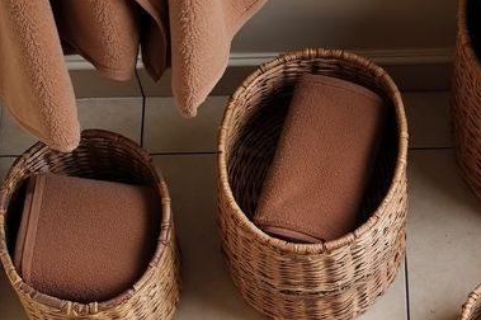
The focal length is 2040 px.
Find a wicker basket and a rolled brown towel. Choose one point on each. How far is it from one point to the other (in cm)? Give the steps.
Wicker basket: at (328, 262), depth: about 254.4 cm
Rolled brown towel: at (321, 159), depth: about 262.4 cm
Offset across the image: about 12.8 cm
Depth offset = 262.4 - 254.4 = 8.0 cm
Straight-line distance = sqrt(offset across the image^2 + depth offset^2) = sqrt(12.8^2 + 8.0^2) = 15.1 cm
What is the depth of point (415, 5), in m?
2.773
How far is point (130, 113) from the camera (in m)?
2.914
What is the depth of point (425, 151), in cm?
286.1
